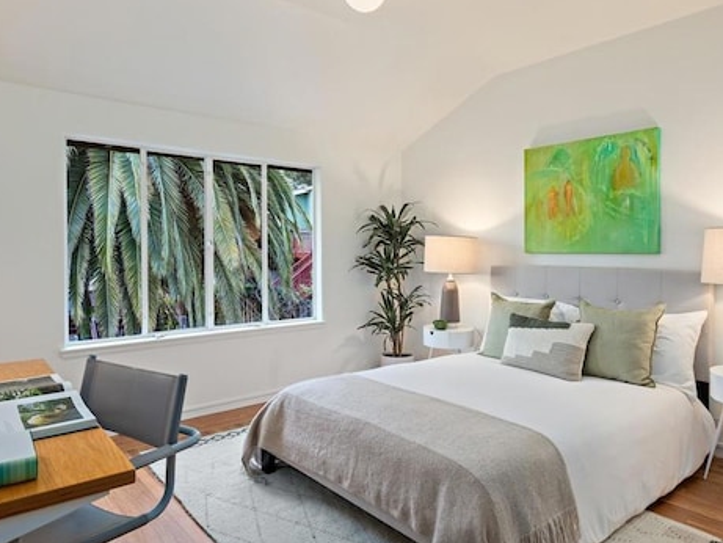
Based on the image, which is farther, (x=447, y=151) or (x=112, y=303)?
(x=447, y=151)

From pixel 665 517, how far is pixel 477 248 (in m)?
2.32

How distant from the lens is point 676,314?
3047mm

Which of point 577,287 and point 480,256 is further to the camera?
point 480,256

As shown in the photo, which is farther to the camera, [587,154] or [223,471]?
[587,154]

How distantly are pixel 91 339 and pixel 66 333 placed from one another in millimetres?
204

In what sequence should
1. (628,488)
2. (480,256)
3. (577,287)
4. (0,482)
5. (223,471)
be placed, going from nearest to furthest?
(0,482) → (628,488) → (223,471) → (577,287) → (480,256)

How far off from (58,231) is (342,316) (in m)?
2.37

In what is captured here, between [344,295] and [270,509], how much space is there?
2.48 meters

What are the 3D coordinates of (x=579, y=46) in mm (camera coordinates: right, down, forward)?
(1519, -1569, 3567)

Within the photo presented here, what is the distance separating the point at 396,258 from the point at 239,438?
83.7 inches

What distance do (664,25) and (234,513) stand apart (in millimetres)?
3728

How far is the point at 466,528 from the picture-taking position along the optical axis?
66.6 inches

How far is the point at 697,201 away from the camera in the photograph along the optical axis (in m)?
3.10

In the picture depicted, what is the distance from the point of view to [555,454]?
1.97 meters

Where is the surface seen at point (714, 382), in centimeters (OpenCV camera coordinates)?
(180, 56, 263)

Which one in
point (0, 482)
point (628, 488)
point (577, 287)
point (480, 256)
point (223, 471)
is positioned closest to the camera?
point (0, 482)

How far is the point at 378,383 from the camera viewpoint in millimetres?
2738

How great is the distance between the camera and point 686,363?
285 centimetres

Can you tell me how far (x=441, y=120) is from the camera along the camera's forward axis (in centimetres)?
467

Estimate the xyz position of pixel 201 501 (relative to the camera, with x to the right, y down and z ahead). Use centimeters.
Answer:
(-78, 112, 254)

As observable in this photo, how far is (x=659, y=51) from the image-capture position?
3.23 metres

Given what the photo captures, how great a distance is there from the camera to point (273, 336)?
4.31 m
